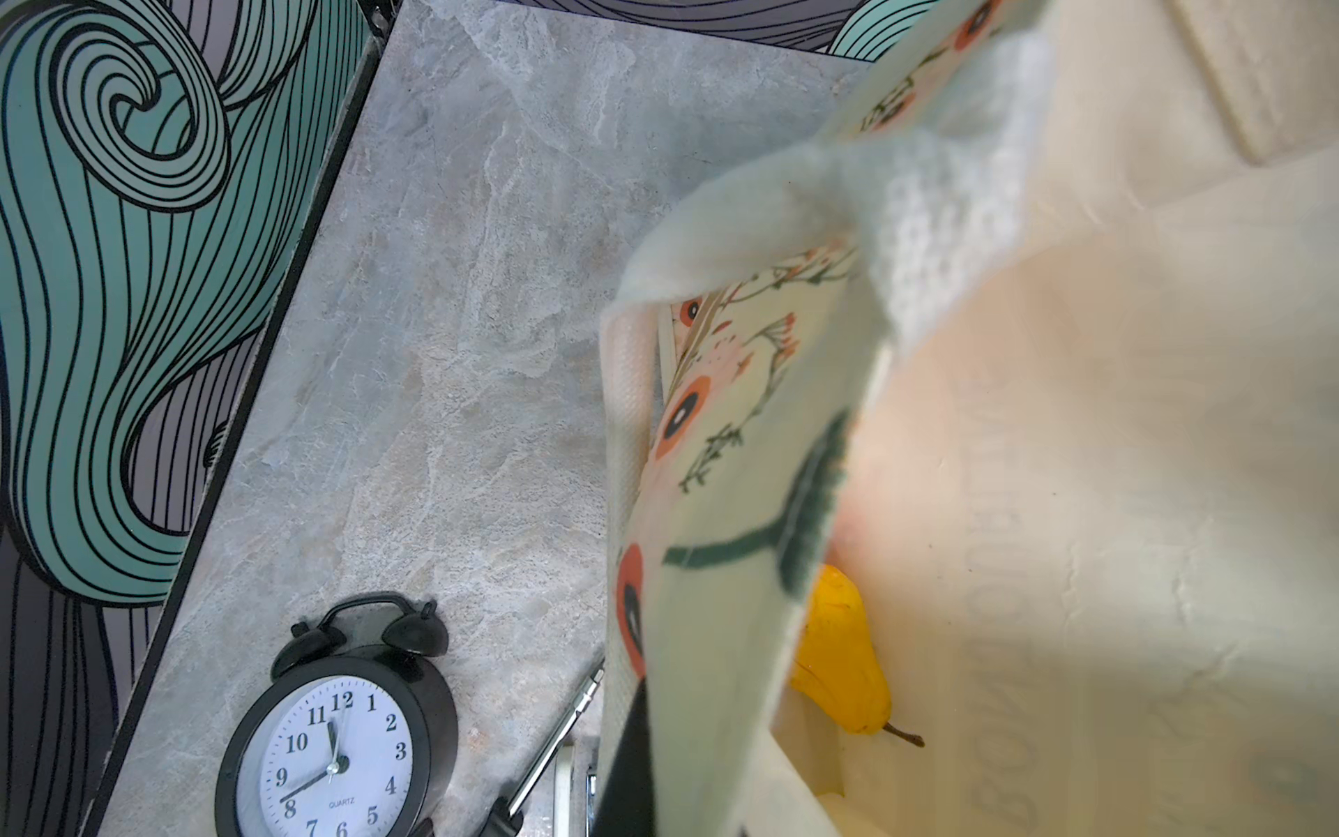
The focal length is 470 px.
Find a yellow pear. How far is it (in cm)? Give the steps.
Location: (837, 667)
Endpoints: (793, 690), (875, 654)
Size in the image = sqrt((875 - 793)^2 + (690 - 654)^2) = 90 px
Physical size ≈ 4.7 cm
Distance from the camera = focal length * physical size / size in the image = 470 * 4.7 / 90 = 24.5 cm
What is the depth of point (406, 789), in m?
0.248
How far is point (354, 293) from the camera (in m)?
0.357
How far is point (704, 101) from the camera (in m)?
0.429
